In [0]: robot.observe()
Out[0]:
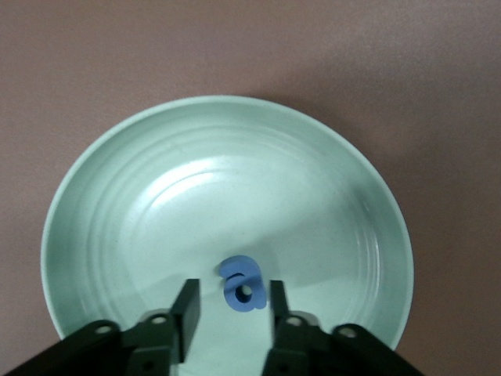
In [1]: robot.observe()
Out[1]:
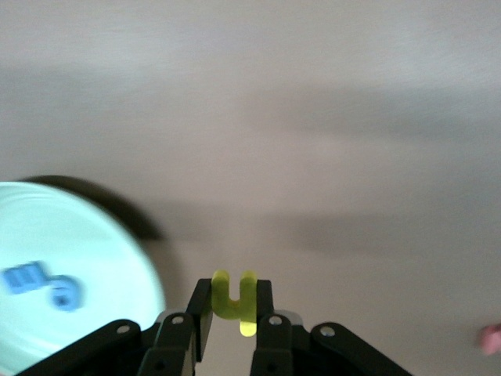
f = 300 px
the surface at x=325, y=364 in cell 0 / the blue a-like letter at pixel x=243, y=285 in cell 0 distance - 8 cm
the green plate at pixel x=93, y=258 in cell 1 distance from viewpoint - 26 cm
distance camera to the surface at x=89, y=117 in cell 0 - 17 cm
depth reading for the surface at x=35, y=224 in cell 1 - 25 cm
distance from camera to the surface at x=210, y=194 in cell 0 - 17 cm
